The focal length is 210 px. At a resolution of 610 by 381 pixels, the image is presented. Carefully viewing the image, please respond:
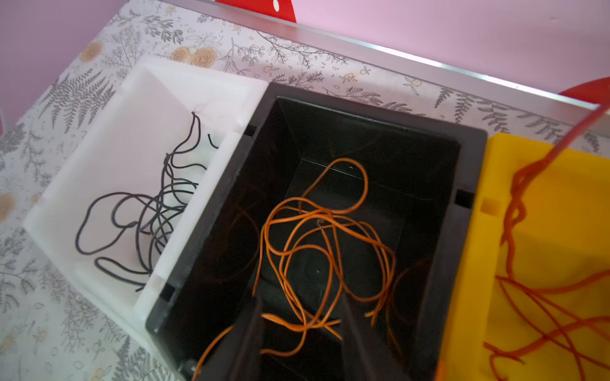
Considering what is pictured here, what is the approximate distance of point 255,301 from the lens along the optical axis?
0.091m

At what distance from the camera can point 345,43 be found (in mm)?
258

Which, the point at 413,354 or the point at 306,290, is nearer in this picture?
the point at 413,354

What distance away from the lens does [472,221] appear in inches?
3.50

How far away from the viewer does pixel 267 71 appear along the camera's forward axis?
0.815ft

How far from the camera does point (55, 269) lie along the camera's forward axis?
221mm

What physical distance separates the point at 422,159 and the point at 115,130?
22.0 centimetres

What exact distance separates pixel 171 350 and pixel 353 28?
0.315 metres

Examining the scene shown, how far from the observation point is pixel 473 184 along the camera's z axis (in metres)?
0.093

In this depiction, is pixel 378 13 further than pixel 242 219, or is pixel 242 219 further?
pixel 378 13

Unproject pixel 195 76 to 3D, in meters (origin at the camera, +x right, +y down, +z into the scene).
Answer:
(-0.077, -0.074, 0.155)

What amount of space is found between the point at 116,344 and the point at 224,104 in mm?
213

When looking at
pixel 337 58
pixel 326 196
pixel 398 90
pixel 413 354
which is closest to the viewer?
pixel 413 354

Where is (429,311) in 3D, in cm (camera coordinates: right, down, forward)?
(4.9, 4.6, 8.2)

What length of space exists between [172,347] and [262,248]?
8.1 cm

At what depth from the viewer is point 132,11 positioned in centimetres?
35.0

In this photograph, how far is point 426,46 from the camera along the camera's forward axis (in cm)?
22.0
